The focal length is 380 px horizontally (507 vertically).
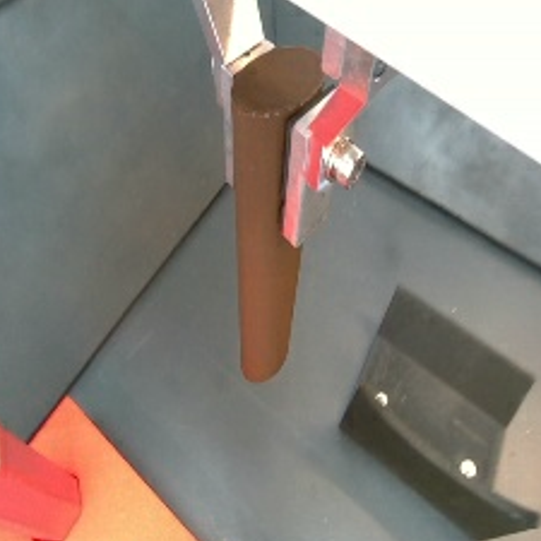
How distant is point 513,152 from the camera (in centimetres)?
39.5

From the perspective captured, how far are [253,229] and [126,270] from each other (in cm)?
24.7

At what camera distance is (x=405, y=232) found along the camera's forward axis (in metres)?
0.422

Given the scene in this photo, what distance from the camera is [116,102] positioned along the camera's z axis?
347 millimetres

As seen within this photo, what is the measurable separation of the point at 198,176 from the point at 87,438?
0.747 ft

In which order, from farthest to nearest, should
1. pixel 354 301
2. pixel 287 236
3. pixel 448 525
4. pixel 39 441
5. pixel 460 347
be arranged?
pixel 354 301, pixel 460 347, pixel 448 525, pixel 39 441, pixel 287 236

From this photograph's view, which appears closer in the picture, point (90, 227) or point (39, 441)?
point (39, 441)

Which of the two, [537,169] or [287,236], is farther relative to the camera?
[537,169]

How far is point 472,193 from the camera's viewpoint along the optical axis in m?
0.413

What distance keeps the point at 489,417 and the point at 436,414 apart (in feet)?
0.148

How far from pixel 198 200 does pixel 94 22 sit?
6.24 inches

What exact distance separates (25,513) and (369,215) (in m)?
0.368

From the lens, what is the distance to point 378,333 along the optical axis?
359mm

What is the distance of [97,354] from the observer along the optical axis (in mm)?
344

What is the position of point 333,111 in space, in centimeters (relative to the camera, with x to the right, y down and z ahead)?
(1.8, -3.4, 10.7)

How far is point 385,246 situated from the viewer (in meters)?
0.412

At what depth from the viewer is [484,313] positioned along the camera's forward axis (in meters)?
0.381

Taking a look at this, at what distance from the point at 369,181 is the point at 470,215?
0.111 m

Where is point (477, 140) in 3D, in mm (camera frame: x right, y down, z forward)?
(218, -103, 407)

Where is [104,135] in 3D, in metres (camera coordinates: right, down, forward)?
(-0.154, -0.094, 0.340)

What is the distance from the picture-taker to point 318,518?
0.297 meters

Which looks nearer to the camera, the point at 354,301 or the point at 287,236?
the point at 287,236

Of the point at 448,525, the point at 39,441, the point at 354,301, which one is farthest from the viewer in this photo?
the point at 354,301
